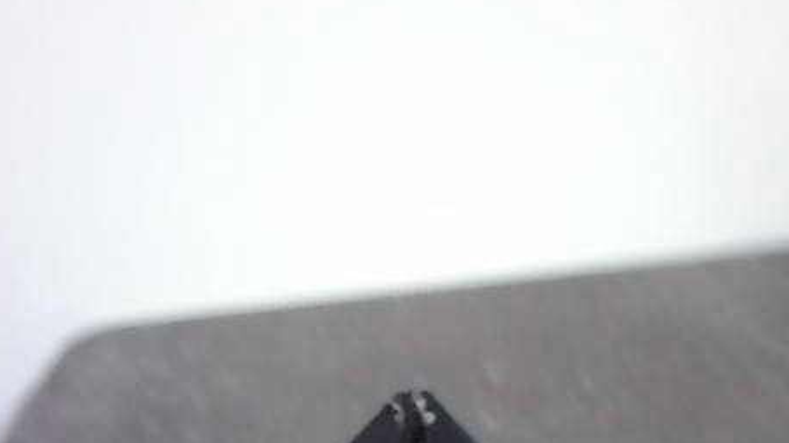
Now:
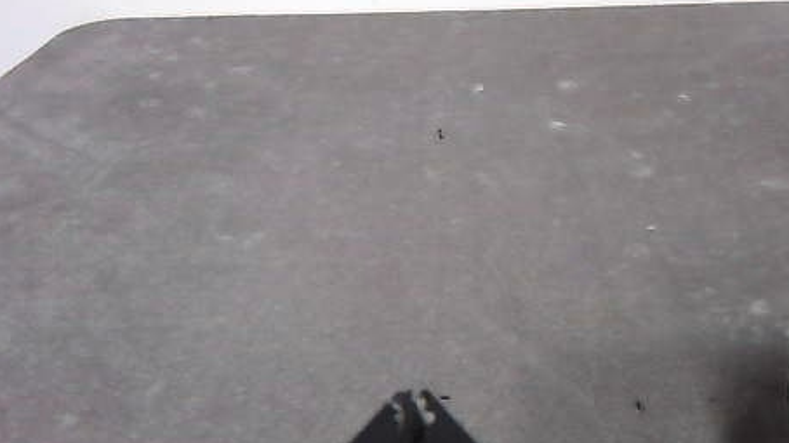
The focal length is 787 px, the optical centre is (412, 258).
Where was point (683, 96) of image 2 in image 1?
[585, 380]
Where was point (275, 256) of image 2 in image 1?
out of view
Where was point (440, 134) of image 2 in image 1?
hidden
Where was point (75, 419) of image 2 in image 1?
out of view
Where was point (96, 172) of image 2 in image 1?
out of view
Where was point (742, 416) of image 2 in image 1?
out of view
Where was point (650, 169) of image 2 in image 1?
out of view
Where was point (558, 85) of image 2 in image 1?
[486, 373]
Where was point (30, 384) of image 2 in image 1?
out of view
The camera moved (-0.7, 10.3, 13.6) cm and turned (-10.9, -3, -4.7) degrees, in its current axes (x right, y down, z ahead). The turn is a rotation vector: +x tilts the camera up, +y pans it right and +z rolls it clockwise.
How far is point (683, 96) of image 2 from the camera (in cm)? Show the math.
In image 1: (585, 380)
Lens distortion: small
Corrected for the turn = (585, 380) rotated by (10.9, 3, 4.7) degrees = (622, 245)
Parallax in y = 245 − 96 = 149 px
Pixels from centre = 245 − 258 = -13 px
Depth = (focal length × move down − pixels from centre × move ahead) ÷ parallax = (787 × 10.3 − (-13) × 13.6) ÷ 149 = (8106.1 − (-176.8)) ÷ 149 = 8282.9 ÷ 149 = 55.6 cm
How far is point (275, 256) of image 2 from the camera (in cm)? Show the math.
In image 1: out of view, so can't triangulate
Estimated depth ≈ 39.5 cm
